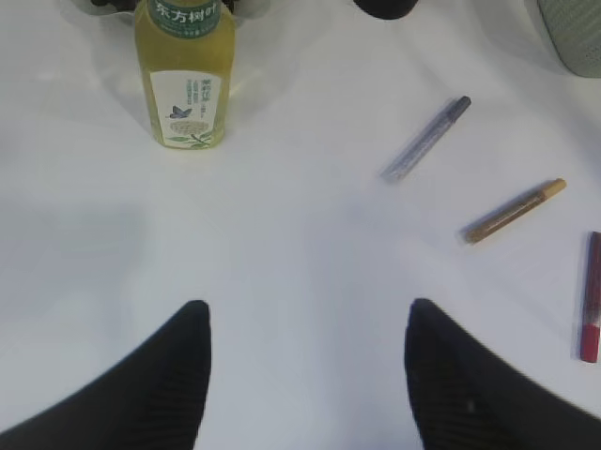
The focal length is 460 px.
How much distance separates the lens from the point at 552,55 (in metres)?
0.527

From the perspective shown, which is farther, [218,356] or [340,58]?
[340,58]

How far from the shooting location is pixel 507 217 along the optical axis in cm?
44.2

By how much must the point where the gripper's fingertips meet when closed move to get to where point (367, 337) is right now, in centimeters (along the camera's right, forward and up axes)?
(5.4, 27.2, -7.6)

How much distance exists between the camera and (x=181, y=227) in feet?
1.255

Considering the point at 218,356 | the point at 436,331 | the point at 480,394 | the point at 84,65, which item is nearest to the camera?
the point at 480,394

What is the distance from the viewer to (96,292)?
355 mm

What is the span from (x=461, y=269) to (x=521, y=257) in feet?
0.217

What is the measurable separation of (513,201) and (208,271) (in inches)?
11.97

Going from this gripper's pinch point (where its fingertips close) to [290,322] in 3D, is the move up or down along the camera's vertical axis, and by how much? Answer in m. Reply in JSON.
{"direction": "down", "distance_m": 0.062}

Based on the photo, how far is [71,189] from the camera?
14.63 inches

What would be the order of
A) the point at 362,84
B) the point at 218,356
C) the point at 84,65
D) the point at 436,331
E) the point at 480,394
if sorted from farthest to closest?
the point at 362,84 → the point at 84,65 → the point at 218,356 → the point at 436,331 → the point at 480,394

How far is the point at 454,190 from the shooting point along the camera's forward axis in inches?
17.71

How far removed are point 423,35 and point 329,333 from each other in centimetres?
32.6

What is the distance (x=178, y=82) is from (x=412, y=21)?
1.004 ft

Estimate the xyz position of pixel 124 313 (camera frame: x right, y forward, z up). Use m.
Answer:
(-0.135, 0.356, -0.080)

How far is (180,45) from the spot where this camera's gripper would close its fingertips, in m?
0.210

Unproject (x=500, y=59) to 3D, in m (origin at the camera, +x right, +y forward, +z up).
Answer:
(0.218, 0.508, 0.164)

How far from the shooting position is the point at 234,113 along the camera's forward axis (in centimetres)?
42.1

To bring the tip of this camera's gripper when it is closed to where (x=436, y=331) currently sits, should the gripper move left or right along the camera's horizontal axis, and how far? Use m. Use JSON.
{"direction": "right", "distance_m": 0.026}

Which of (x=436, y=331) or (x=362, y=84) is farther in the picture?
(x=362, y=84)

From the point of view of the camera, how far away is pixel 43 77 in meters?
0.392

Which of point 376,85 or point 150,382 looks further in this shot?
point 376,85

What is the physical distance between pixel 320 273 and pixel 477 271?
0.151 meters

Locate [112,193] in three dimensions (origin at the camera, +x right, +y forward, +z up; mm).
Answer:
(-154, 378, 13)

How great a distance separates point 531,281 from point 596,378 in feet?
0.341

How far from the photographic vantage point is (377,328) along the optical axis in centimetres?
39.6
